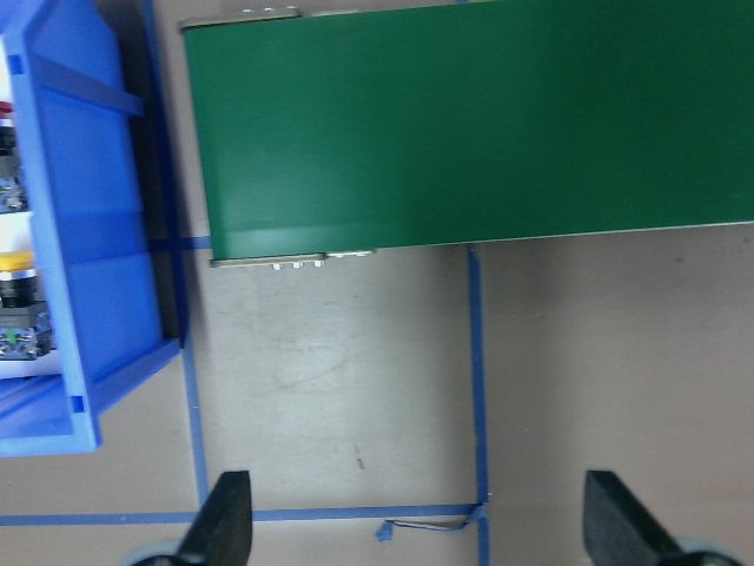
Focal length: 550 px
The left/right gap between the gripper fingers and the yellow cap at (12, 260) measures 11.0 inches to the left.
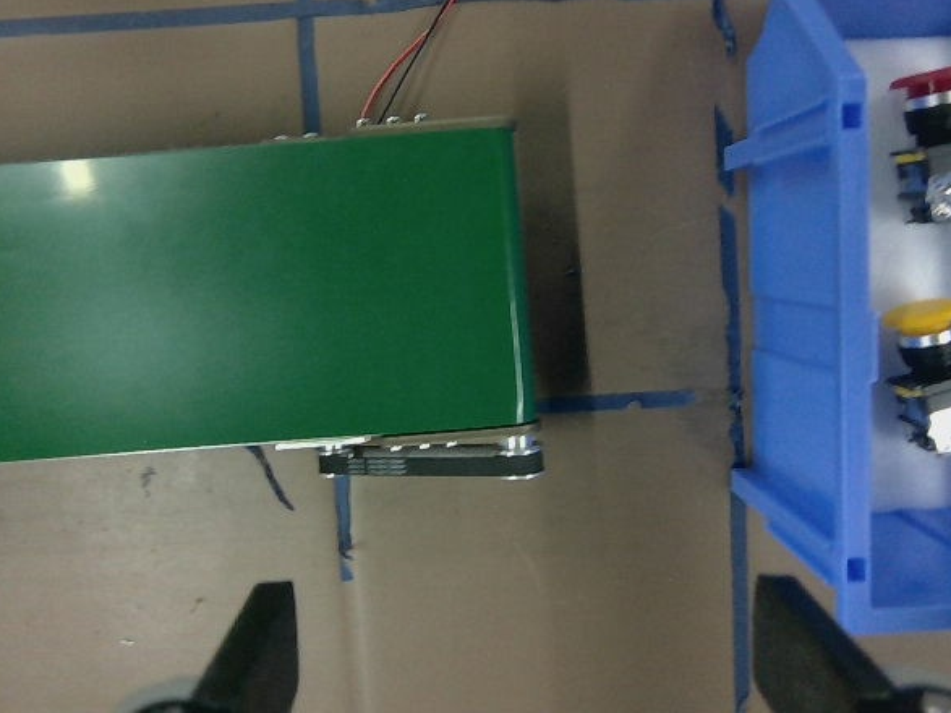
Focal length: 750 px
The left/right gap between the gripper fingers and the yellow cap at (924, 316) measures 8.8 inches to the right.
